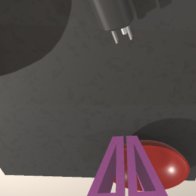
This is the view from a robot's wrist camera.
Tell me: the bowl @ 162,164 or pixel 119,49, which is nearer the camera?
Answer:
Pixel 119,49.
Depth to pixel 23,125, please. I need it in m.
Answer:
0.353 m.
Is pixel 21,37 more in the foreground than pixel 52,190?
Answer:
Yes.
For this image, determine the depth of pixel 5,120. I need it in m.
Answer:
0.351 m.
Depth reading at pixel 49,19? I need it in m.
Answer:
0.239 m.
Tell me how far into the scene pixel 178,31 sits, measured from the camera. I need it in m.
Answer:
0.226 m.
